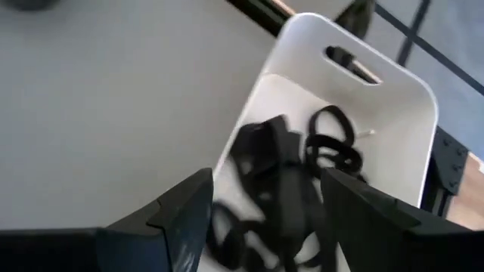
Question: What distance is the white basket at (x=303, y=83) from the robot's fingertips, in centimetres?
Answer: Something like 16.3 centimetres.

